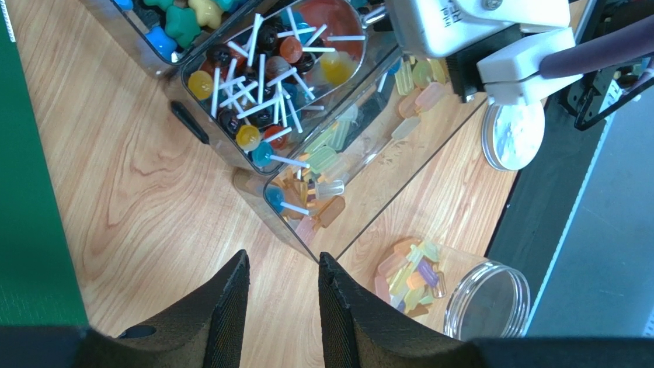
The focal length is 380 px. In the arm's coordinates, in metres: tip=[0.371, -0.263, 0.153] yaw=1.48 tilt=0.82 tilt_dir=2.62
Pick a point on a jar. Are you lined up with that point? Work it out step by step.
Jar: pixel (460, 292)
Where the gripper would land if lowered straight down: (204, 212)
Offset right in the image ≈ 0.174 m
Offset up in the image ≈ -0.057 m
Image right, in the arm's axes = (cos(yaw), sin(yaw)) = (cos(1.48), sin(1.48)) = (0.091, 0.996)
Image up, in the arm's axes = (-sin(yaw), cos(yaw)) = (-0.996, 0.091)
Move = offset right × image right + offset up × image up = 0.174 × (0.091, 0.996) + (-0.057) × (-0.996, 0.091) = (0.073, 0.168) m
New position = tip + move = (0.371, -0.263) + (0.073, 0.168) = (0.444, -0.095) m
Length of the move = √(0.073² + 0.168²) = 0.183 m
Lined up (within 0.02 m)? 0.183 ≥ 0.02, so no
